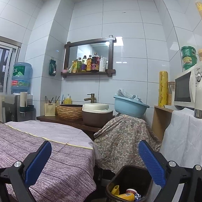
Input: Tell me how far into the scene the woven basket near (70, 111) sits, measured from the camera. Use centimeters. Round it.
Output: The depth is 104 centimeters.
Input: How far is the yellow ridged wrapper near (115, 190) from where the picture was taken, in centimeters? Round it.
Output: That's 48 centimeters.
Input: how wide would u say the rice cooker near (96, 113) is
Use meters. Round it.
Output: My estimate is 0.27 meters.
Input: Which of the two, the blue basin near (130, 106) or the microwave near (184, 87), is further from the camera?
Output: The blue basin is farther.
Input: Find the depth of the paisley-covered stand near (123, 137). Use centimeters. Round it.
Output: I'd say 83 centimeters.
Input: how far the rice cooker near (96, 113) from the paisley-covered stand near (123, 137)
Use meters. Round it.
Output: Looks like 0.29 meters.
